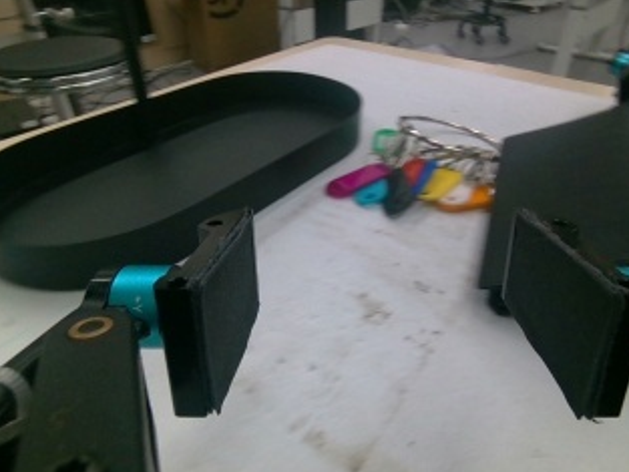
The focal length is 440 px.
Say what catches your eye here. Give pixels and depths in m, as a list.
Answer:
- wallet (609, 195): 0.204 m

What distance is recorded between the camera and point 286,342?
200 mm

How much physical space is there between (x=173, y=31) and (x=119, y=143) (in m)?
2.552

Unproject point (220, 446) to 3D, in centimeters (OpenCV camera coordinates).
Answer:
(-3.4, 7.8, 16.3)

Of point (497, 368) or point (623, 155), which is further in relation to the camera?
point (623, 155)

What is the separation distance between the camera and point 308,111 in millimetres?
413

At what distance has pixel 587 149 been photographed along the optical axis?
25.0cm

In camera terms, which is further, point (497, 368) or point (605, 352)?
point (497, 368)

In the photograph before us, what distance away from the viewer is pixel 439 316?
0.208 metres

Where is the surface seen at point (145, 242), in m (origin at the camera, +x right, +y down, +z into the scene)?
(-0.085, 0.003, 0.227)

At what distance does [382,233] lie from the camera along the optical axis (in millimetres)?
262

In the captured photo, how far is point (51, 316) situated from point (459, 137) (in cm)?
31.8

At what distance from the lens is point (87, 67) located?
977mm

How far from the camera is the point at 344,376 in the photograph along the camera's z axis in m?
0.184

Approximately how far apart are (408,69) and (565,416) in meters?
0.454

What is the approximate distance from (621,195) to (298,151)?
0.187 meters

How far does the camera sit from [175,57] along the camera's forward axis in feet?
8.639

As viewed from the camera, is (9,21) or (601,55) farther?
(601,55)
